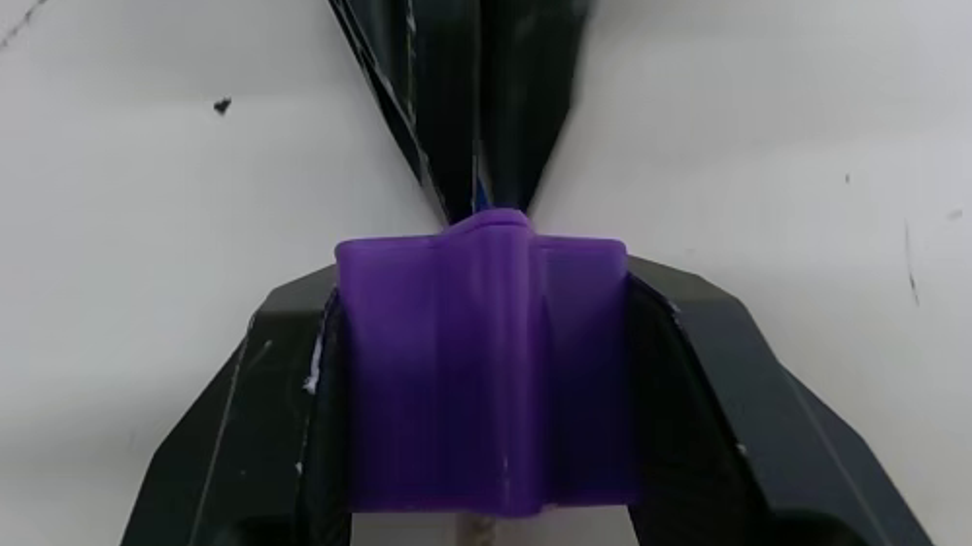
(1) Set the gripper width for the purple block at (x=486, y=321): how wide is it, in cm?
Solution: ~2.9 cm
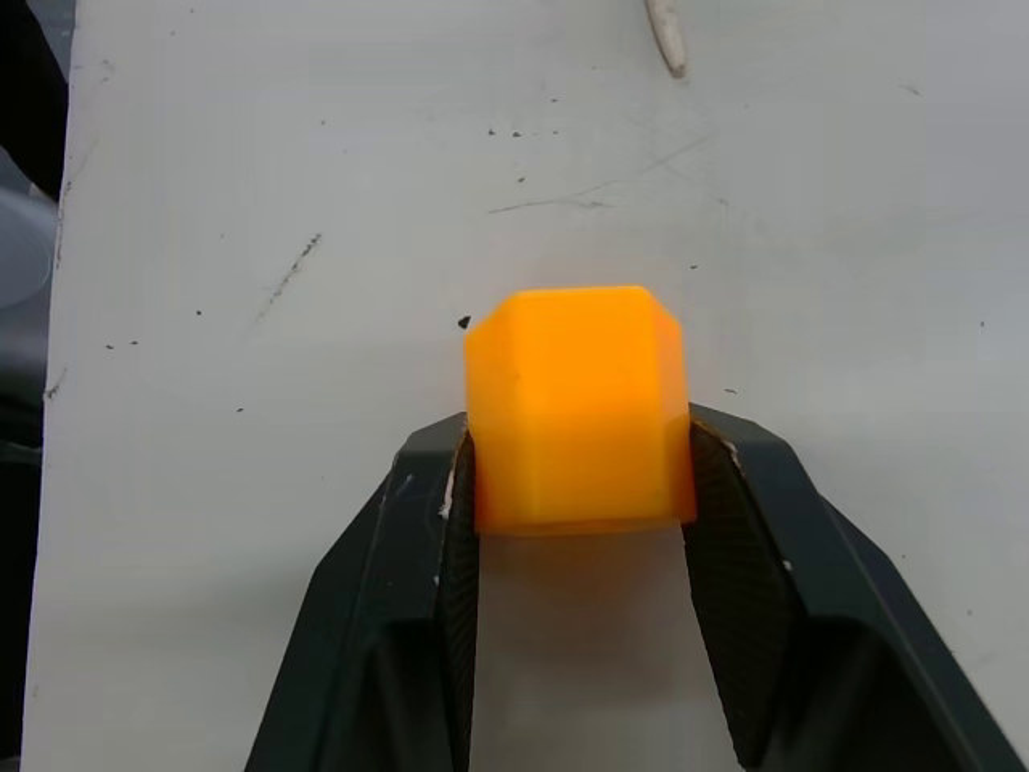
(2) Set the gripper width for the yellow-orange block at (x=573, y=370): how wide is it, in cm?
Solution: ~3.0 cm
